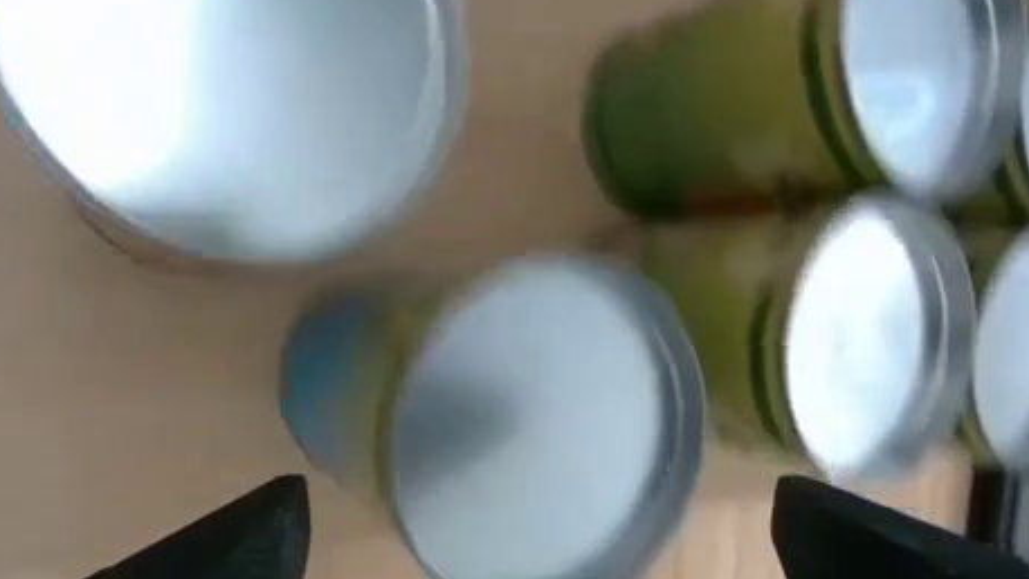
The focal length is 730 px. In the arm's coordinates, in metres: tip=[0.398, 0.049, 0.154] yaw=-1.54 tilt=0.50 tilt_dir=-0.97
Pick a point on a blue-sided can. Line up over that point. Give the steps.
Blue-sided can: at (524, 427)
Going straight down, the gripper lands at: (471, 461)
Gap right in the image ≈ 0.012 m
Gap up in the image ≈ 0.006 m
Image right, in the arm's axes = (cos(yaw), sin(yaw)) = (cos(-1.54), sin(-1.54)) = (0.031, -1.000)
Image up, in the arm's axes = (-sin(yaw), cos(yaw)) = (1.000, 0.031)
Move = gap right × image right + gap up × image up = 0.012 × (0.031, -1.000) + 0.006 × (1.000, 0.031) = (0.006, -0.012) m
Target = tip + move = (0.398, 0.049) + (0.006, -0.012) = (0.404, 0.037) m
Distance to move = √(0.006² + (-0.012)²) = 0.013 m
Lined up before the move (within 0.02 m)? 0.013 < 0.02, so yes
